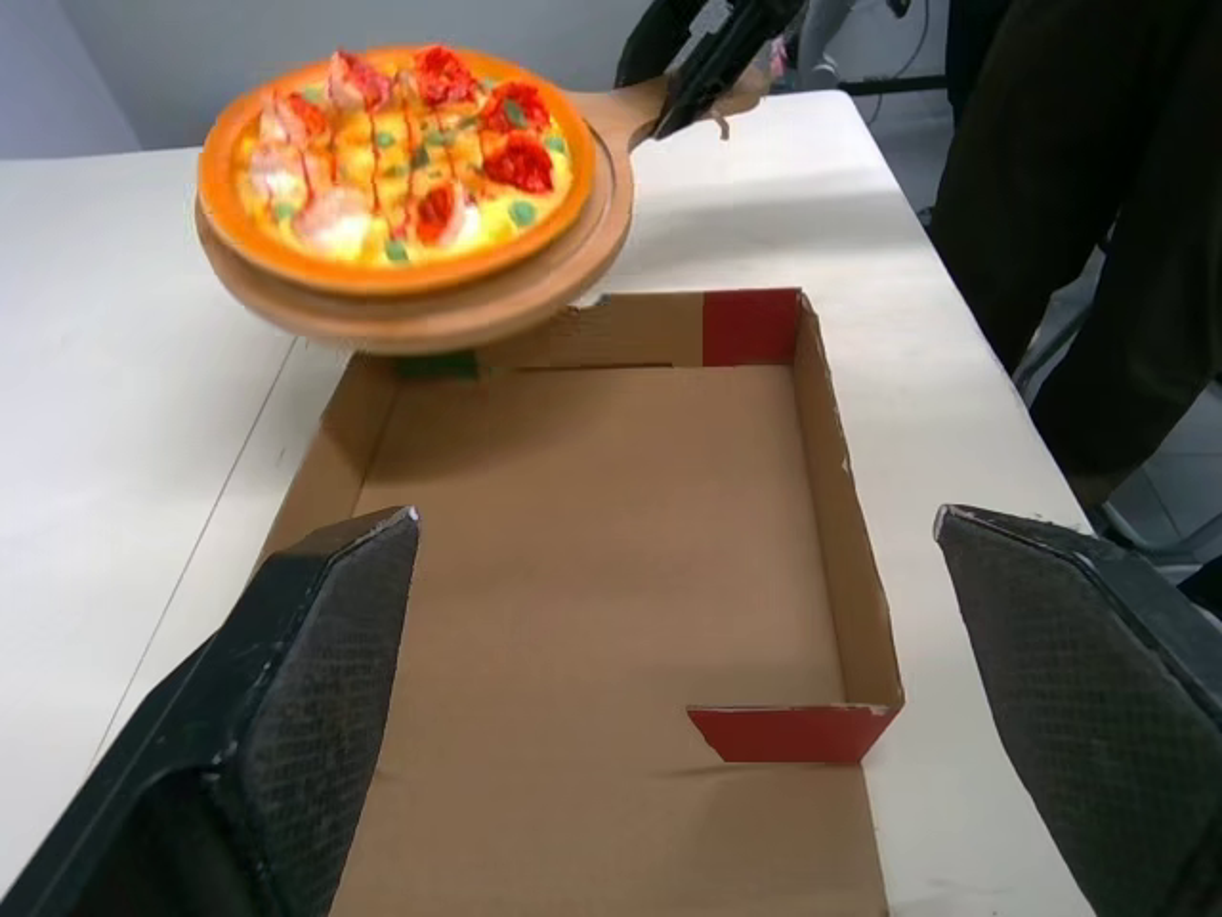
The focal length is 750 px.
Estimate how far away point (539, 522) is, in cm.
32.0
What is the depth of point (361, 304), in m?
0.284
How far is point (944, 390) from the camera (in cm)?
37.2
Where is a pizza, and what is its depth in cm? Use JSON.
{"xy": [409, 161], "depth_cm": 31.5}
